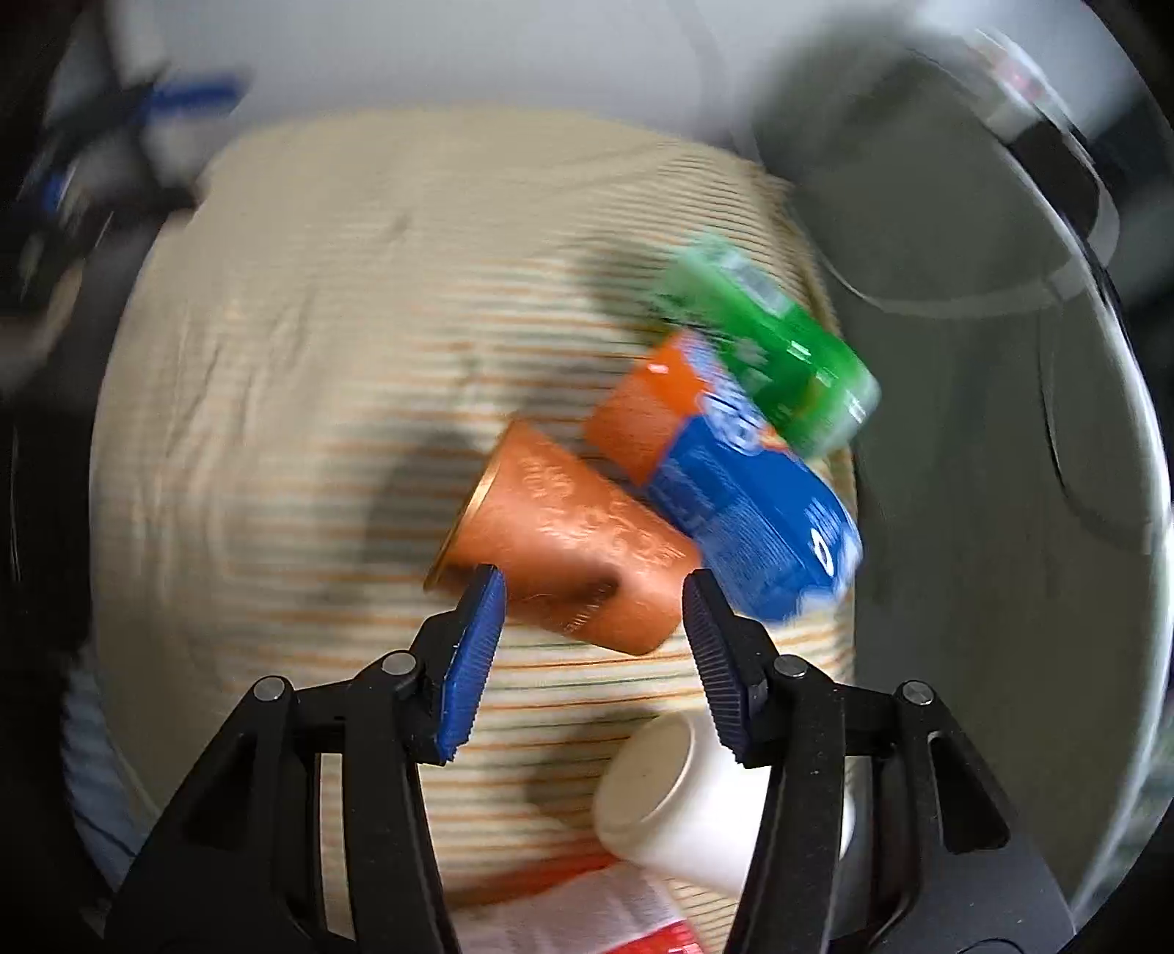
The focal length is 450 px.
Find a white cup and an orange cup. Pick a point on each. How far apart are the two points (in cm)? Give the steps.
White cup: pixel (674, 806), depth ≈ 11.8 cm
Orange cup: pixel (593, 568), depth ≈ 13.6 cm
Offset in the image plane ≈ 8.7 cm
Depth offset = 13.6 − 11.8 = 1.8 cm
Straight-line distance = √(offset in the image plane² + depth offset²) = √(8.7² + 1.8²) = 8.9 cm
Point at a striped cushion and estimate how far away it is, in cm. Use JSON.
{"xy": [376, 286], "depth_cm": 20.5}
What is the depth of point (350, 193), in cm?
21.7
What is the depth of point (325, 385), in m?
0.186
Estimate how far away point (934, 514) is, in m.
0.224
